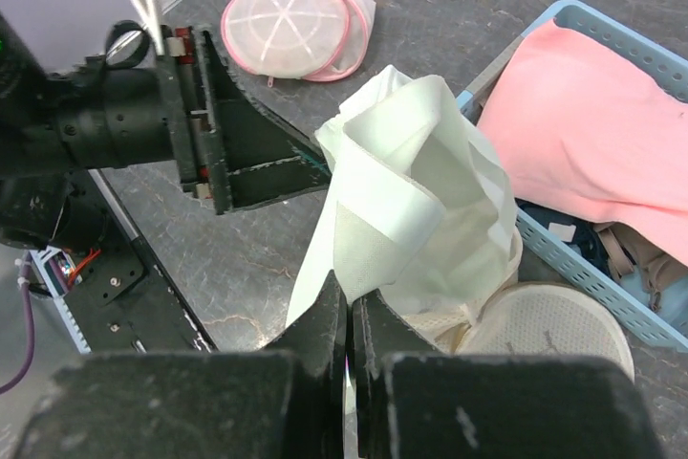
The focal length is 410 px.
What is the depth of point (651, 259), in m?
0.377
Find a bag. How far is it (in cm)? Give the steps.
Pixel: (291, 38)
Edge pixels: (224, 42), (367, 42)
Size in pixels = 367 - 224 = 143 px
True size: about 17.8 cm
Depth = focal length * true size / size in pixels = 410 * 17.8 / 143 = 51.0 cm
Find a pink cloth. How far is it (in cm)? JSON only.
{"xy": [621, 155], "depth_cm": 35.8}
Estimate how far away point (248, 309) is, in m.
0.460
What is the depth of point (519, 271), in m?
0.423
